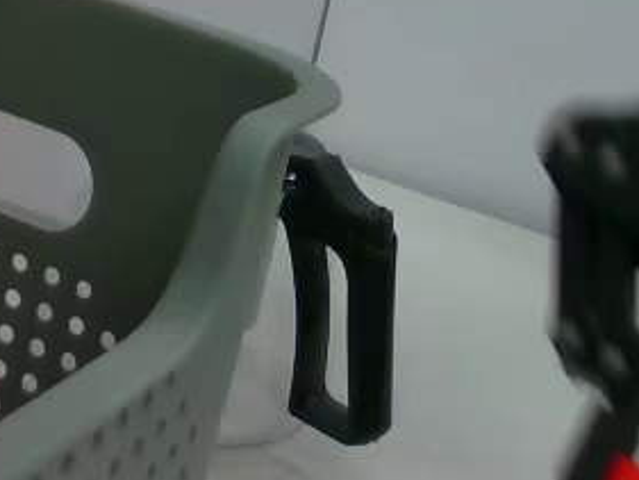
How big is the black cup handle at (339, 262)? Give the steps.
Real span ≈ 10.8 cm
Edge pixels: (335, 156), (348, 445)
Span in the image = √((348 − 335)² + (445 − 156)²) = 289 px
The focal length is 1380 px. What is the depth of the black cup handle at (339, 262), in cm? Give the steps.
Distance from the camera = focal length × real span ÷ span in the image = 1380 × 10.8 ÷ 289 = 51.6 cm
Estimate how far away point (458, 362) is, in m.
0.673
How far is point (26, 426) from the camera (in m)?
0.206
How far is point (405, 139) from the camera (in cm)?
93.5
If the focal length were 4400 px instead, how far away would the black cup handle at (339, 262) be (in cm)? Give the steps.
Distance from the camera = focal length × real span ÷ span in the image = 4400 × 10.8 ÷ 289 = 164.4 cm
